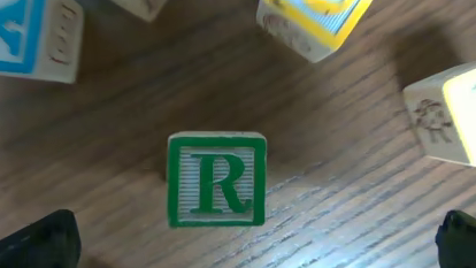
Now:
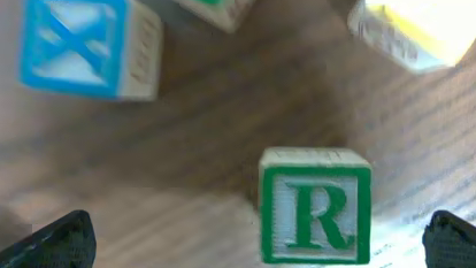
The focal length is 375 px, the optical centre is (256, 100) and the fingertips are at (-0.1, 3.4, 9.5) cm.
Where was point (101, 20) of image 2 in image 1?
[18, 2]
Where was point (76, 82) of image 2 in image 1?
out of view
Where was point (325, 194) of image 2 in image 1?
[226, 164]
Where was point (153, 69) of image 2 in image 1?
[73, 54]
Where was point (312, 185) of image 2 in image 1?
[214, 156]
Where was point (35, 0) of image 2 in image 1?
out of view
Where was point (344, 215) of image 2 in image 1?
[242, 182]
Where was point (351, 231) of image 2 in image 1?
[248, 196]
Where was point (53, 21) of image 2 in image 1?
out of view
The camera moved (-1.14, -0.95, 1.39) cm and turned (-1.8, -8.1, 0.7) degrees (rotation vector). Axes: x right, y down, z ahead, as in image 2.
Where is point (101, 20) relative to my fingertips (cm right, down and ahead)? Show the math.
Match in image 1: (18, 2)
Lens distortion: small
With the camera's turn undone = (18, 2) rotated by (1.8, 8.1, -0.7) degrees = (84, 0)
Disparity in y = 0 − 20 = -20 px
Pixels from centre = 0 − 100 = -100 px
Depth = (focal length × move down − pixels from centre × move ahead) ÷ disparity = (375 × (-0.95) − (-100) × 1.39) ÷ (-20) = (-356.25 − (-139)) ÷ (-20) = -217.25 ÷ (-20) = 10.9 cm
Right of the camera = (x − centre x) × depth ÷ focal length = (101 − 256) × 10.9 ÷ 375 = -4.5 cm
Down from the camera = (y − centre y) × depth ÷ focal length = (20 − 100) × 10.9 ÷ 375 = -2.3 cm
From the fingertips = (right, down, depth) − fingertips = (-4.5, -2.3, 10.9) − (-0.1, 3.4, 9.5) = (-4.4, -5.7, 1.4) cm
Between the fingers? no
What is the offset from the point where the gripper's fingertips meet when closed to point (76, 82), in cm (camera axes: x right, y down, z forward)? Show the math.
Match in image 1: out of view, so can't triangulate
Depth by eye ≈ 10.5 cm
Right of the camera = (x − centre x) × depth ÷ focal length = (76 − 256) × 10.5 ÷ 375 = -5.0 cm
Down from the camera = (y − centre y) × depth ÷ focal length = (82 − 100) × 10.5 ÷ 375 = -0.5 cm
From the fingertips = (right, down, depth) − fingertips = (-5.0, -0.5, 10.5) − (-0.1, 3.4, 9.5) = (-4.9, -3.9, 1.0) cm
Between the fingers? no
